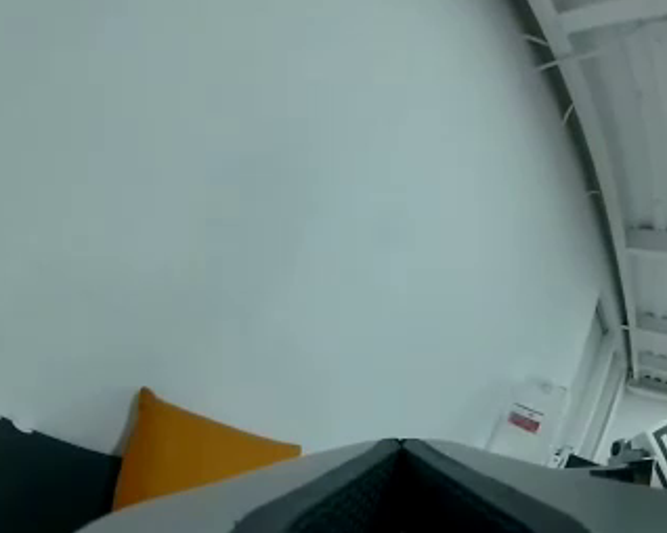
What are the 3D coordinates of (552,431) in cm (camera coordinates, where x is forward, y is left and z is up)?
(97.5, -85.5, -66.8)

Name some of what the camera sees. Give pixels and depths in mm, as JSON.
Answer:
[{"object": "cushion", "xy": [187, 454], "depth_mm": 545}]

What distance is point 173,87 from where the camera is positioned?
20.44 inches

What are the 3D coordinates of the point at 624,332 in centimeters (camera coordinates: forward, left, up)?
(246.6, -307.7, -69.2)

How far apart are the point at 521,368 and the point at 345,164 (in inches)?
47.70

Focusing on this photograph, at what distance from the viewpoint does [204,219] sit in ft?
1.911

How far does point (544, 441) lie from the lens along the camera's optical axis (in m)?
0.975

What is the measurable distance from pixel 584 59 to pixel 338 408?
1824 millimetres

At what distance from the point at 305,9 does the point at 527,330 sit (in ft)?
4.702

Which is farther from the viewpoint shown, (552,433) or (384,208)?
(552,433)

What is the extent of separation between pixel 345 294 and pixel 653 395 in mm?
5067

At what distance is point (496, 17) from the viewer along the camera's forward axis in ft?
3.153

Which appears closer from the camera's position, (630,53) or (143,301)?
(143,301)

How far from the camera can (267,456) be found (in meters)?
0.644

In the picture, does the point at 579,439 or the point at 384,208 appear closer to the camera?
the point at 384,208

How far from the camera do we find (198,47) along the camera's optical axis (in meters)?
0.526

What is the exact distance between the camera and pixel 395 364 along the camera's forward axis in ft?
2.781

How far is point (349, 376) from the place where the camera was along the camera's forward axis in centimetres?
77.1
